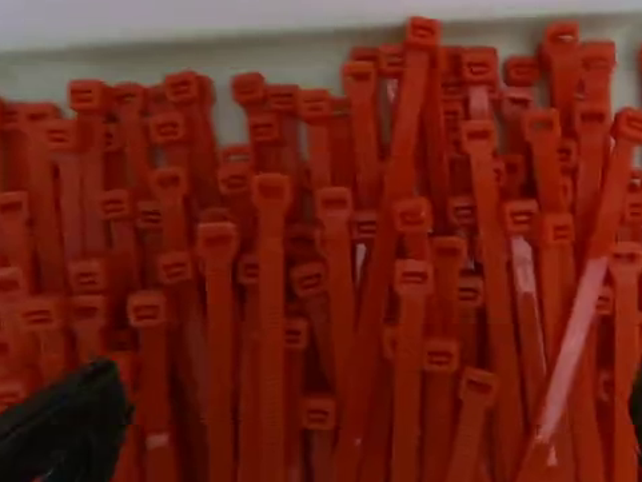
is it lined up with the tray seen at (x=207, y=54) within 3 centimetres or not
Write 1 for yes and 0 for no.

0

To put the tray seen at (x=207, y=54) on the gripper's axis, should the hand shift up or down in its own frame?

up

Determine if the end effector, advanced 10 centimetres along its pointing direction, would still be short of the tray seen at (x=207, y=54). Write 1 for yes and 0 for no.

0

